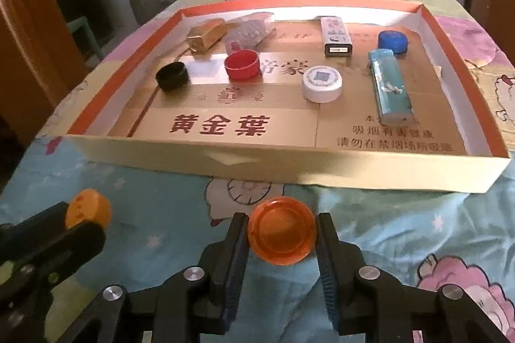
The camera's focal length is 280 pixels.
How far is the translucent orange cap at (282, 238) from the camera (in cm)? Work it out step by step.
True span: about 3.0 cm
Edge pixels: (282, 196), (282, 265)
Apparent span = 265 - 196 = 69 px
Distance = focal length * true span / apparent span = 280 * 3.0 / 69 = 12.2 cm
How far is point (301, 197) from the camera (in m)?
0.149
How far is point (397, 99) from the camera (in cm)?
17.5
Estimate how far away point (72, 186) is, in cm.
17.1
